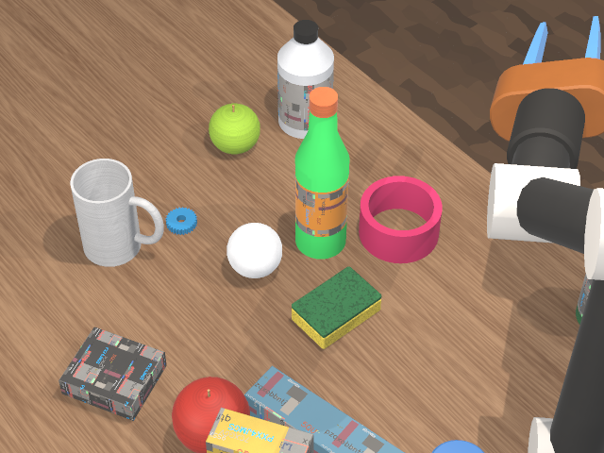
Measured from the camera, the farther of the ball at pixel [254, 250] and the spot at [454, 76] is the spot at [454, 76].
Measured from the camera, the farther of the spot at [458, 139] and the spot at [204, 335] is the spot at [458, 139].
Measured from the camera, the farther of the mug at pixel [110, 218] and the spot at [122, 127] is the spot at [122, 127].
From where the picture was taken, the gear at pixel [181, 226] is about 1.49 meters away.
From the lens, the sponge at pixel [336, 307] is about 1.38 meters away.
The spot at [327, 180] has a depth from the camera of 1.36 meters.
